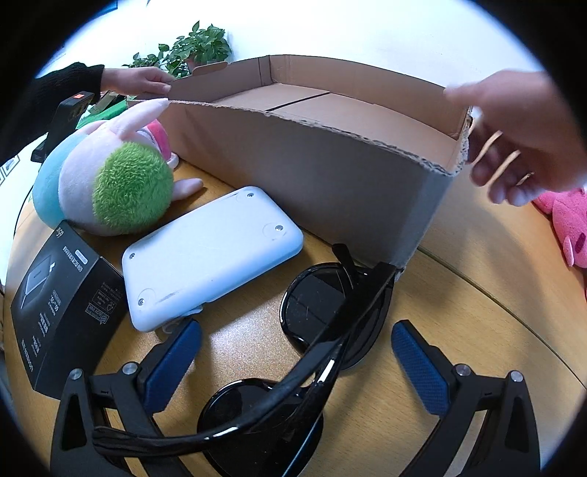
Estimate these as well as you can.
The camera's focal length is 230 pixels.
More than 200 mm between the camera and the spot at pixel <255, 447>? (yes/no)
No
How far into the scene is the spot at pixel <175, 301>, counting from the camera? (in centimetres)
9.8 cm
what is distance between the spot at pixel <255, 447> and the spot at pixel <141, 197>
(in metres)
0.150 m
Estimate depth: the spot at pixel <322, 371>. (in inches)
3.1 in
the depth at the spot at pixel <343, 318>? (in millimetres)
89 mm
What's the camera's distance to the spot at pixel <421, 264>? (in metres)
0.140 m
